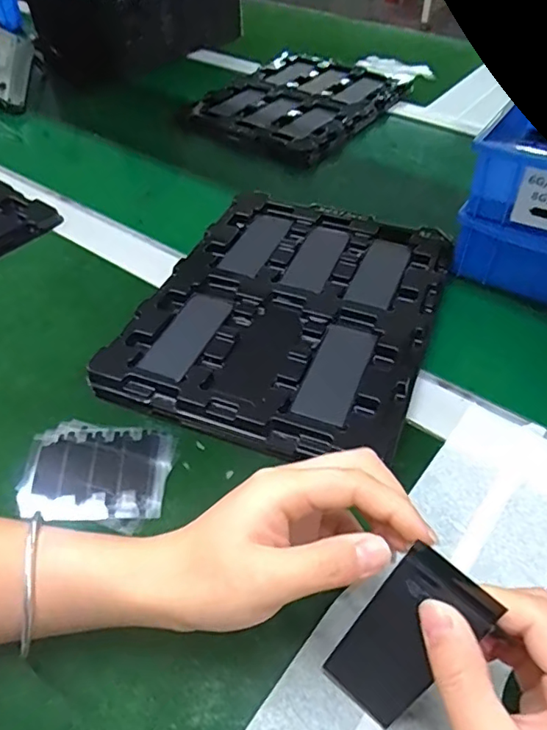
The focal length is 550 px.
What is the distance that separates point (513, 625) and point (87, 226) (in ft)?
1.711

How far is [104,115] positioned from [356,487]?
0.839m

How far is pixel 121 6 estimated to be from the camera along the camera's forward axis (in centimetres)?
81.7

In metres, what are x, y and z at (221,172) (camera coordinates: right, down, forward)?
(-0.068, -0.253, 0.719)

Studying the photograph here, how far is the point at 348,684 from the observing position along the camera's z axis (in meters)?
0.259

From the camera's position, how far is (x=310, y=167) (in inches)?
25.78

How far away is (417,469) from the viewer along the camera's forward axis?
0.357 m

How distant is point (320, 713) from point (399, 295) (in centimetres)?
29.8

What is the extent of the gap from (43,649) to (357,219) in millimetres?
422

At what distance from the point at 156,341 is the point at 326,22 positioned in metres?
0.830

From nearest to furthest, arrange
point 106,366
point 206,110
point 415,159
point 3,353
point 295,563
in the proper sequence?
point 295,563, point 106,366, point 3,353, point 415,159, point 206,110

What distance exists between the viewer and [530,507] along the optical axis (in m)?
0.336

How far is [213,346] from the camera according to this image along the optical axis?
40.9 centimetres

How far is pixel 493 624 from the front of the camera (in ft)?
0.662

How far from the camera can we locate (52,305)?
0.473 m

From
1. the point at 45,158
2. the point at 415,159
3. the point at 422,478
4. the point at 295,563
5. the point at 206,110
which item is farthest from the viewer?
the point at 45,158

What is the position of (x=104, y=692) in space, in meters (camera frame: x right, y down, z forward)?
(-0.083, 0.160, 0.267)

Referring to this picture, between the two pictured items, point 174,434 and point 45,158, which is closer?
point 174,434

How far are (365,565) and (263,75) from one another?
77.7 centimetres

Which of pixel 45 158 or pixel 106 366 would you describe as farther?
pixel 45 158

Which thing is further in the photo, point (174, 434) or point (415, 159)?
point (415, 159)

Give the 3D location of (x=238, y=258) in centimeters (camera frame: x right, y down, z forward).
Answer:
(-3.1, -9.4, 48.3)

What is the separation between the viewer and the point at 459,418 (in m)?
0.383
